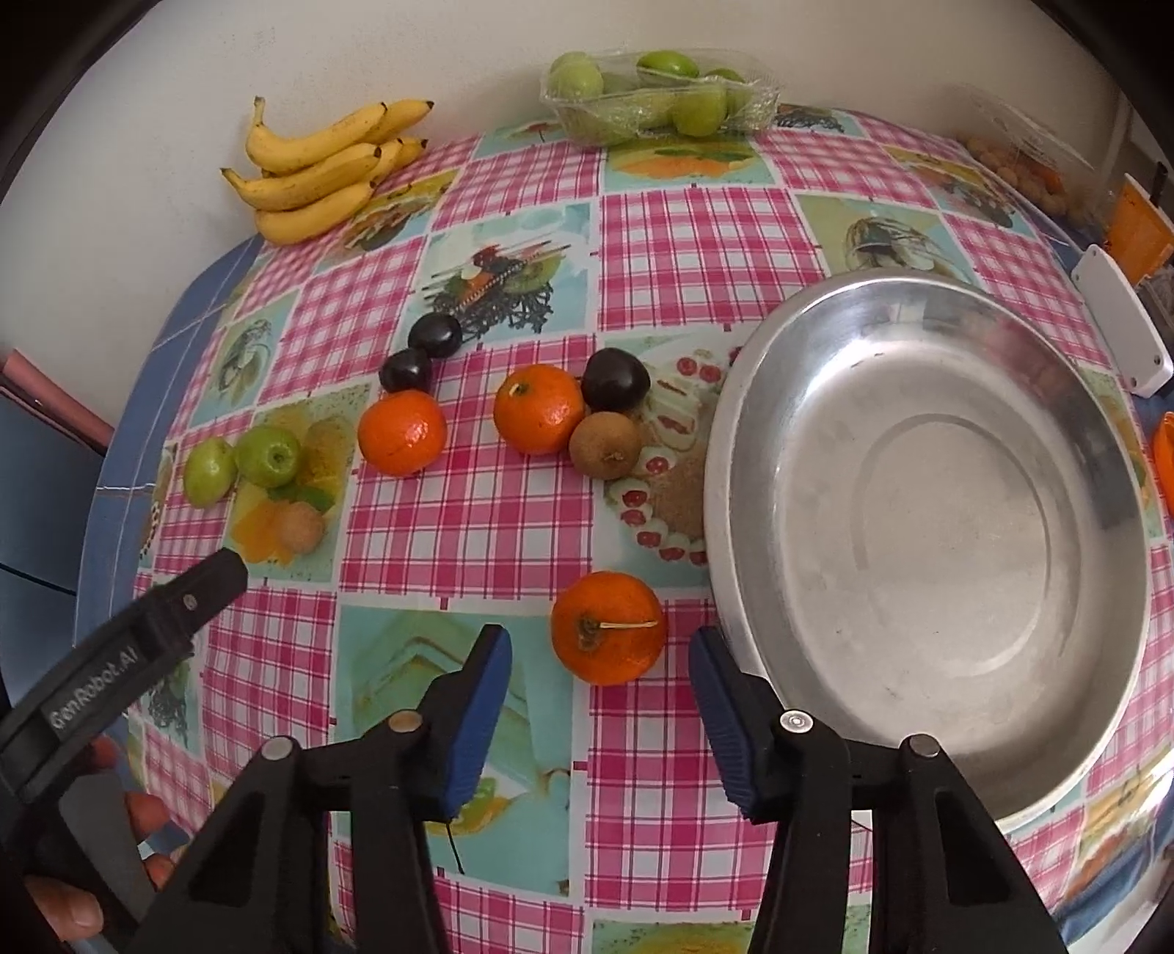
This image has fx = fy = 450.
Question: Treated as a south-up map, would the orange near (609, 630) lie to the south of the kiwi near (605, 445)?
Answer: no

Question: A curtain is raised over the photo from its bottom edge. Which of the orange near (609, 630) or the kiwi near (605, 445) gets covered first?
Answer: the orange

